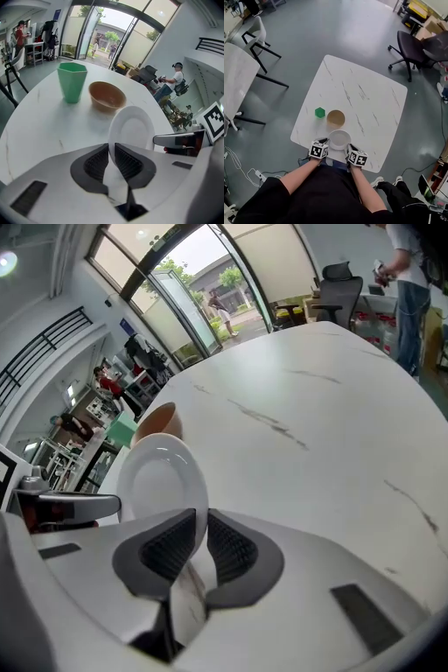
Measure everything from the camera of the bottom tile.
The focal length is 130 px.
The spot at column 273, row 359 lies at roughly 260 mm from the camera.
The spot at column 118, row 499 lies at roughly 136 mm from the camera.
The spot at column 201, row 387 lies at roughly 329 mm from the camera.
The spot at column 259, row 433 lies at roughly 169 mm from the camera.
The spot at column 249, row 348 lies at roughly 360 mm from the camera.
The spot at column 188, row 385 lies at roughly 388 mm from the camera.
